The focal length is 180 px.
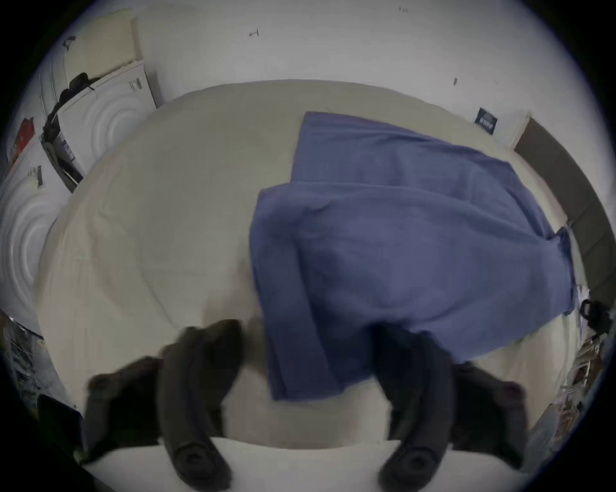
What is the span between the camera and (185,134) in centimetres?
31.7

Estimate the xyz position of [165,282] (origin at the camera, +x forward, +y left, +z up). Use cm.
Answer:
(14.9, 14.8, -3.6)

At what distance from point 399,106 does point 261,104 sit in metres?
0.402

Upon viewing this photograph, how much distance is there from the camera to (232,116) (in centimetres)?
34.2

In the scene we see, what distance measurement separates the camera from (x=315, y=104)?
35.9 cm

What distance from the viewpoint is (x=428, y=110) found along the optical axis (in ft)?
1.382

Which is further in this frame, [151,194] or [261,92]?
[261,92]

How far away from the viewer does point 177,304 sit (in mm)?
140

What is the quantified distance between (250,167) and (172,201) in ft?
0.385

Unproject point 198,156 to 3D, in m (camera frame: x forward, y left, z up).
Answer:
(0.248, 0.188, 0.154)

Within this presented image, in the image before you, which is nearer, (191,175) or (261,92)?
(191,175)

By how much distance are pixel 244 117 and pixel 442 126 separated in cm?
54.8

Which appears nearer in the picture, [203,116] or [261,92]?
[203,116]

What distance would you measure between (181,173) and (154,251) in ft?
0.457

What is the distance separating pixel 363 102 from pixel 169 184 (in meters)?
0.507

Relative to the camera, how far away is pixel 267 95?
1.400 feet

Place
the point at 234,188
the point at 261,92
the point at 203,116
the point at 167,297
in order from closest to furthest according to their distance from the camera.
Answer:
the point at 167,297 → the point at 234,188 → the point at 203,116 → the point at 261,92

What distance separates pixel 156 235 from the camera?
6.82 inches

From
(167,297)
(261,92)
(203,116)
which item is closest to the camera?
(167,297)

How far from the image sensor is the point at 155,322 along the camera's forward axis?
13.0cm

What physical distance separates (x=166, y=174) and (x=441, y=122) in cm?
72.7

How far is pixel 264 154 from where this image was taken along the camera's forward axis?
23.3 centimetres

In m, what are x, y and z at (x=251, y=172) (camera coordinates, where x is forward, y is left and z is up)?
(0.213, 0.073, 0.096)
